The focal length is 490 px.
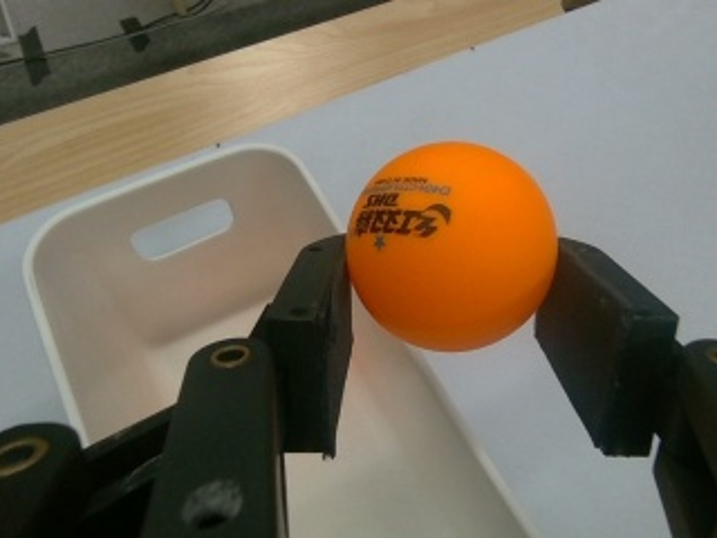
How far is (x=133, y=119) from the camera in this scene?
357 mm

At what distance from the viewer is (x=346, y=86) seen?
37.3 centimetres

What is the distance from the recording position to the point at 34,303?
15.8cm

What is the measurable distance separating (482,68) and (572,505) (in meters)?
0.292

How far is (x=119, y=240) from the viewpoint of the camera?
195mm

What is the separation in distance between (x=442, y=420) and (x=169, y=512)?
122mm

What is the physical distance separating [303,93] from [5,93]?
1.390 meters

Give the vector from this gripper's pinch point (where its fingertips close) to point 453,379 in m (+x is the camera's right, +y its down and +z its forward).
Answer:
(0.030, 0.055, 0.135)

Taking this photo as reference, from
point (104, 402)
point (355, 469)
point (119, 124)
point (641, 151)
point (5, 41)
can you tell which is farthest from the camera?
point (5, 41)

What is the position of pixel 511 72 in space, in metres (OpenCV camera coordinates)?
(0.114, -0.145, 0.351)

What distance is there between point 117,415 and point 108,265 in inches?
2.33

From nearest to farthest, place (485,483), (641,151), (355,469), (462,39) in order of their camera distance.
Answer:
(485,483), (355,469), (641,151), (462,39)

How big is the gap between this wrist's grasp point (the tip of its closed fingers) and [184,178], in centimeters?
11.8

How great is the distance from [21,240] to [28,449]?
0.272 m

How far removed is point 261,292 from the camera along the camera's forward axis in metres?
0.257

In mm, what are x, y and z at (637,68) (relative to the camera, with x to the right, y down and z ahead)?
(214, -154, 355)

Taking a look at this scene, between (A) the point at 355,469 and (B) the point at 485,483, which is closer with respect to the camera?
(B) the point at 485,483

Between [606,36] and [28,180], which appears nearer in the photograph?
[28,180]

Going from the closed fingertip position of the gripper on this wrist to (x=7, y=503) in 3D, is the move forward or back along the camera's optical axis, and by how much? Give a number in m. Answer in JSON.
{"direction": "back", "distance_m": 0.061}

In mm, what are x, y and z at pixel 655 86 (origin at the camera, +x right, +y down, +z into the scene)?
(223, -137, 346)

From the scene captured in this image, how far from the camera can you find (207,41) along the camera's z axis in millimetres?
1451

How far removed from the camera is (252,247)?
0.233m

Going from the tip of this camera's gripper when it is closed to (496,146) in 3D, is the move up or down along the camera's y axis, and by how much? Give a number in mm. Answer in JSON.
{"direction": "up", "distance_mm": 83}

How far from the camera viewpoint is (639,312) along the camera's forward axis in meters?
0.064

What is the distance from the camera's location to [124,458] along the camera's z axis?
0.064 metres

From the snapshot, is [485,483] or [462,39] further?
[462,39]

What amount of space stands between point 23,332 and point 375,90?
0.254m
